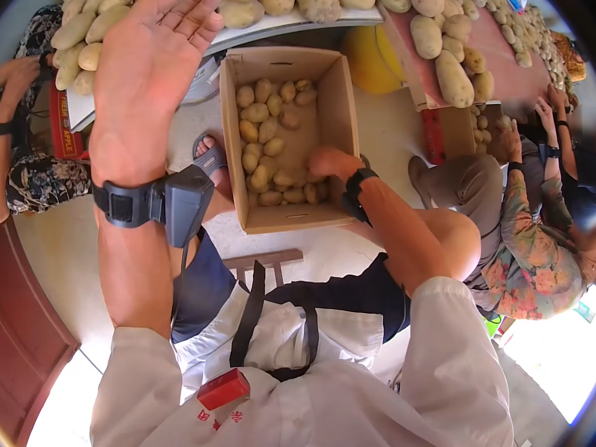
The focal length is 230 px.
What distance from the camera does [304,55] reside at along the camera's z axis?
1.492 ft

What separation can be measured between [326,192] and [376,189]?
1.123 ft

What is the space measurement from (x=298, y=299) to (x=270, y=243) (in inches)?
14.96

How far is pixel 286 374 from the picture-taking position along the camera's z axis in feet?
1.046

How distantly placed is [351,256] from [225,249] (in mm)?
447

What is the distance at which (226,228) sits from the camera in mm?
715

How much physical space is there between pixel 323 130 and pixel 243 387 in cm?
65.8

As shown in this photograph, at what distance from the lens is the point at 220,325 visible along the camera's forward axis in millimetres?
332

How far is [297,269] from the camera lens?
2.590ft

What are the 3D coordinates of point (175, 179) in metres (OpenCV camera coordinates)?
(-0.085, -0.031, 0.142)

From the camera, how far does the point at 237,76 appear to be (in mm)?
512

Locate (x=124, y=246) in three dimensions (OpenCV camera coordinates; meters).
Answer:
(-0.147, 0.020, 0.153)

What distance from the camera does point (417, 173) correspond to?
2.478 feet

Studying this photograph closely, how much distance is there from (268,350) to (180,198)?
282 millimetres

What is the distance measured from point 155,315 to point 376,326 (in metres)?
0.355

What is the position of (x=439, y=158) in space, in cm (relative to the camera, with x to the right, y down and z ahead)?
(52.3, -23.8, 70.1)

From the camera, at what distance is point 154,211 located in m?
0.155

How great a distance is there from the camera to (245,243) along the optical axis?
75.0cm
